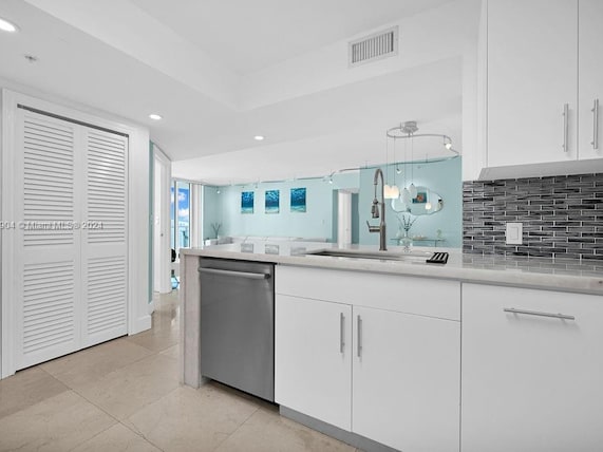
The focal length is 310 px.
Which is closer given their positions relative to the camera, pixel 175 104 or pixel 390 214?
pixel 175 104

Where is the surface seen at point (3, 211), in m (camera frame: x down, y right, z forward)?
(-0.10, -2.13, 2.24)

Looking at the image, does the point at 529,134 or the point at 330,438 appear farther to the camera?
the point at 330,438

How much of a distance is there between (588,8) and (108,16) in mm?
2285

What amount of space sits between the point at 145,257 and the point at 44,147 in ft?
4.20

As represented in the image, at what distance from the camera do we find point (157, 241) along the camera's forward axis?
16.9 ft

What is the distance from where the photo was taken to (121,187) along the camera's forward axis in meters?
3.00

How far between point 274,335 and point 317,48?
2031mm

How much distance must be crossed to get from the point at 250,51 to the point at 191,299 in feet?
6.16

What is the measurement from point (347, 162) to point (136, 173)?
180 inches

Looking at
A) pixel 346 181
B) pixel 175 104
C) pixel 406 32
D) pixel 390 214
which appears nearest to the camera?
pixel 406 32

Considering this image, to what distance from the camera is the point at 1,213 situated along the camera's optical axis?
223 centimetres

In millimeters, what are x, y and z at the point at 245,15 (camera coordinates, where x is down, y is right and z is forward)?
(-1348, -358, 1998)

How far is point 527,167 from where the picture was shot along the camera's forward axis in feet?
4.54

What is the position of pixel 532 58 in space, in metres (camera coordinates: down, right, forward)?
(-0.69, 0.96, 1.29)

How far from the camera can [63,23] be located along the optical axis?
1.58m

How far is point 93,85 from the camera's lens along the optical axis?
2277mm

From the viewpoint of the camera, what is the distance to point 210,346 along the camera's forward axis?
1.96 m

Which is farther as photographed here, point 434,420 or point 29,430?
point 29,430

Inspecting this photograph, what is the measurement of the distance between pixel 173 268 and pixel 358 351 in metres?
5.45

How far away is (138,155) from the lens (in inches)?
125

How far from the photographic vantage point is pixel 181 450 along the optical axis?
1486 mm

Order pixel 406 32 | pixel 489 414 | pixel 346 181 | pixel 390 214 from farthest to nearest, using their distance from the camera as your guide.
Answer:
pixel 346 181 → pixel 390 214 → pixel 406 32 → pixel 489 414
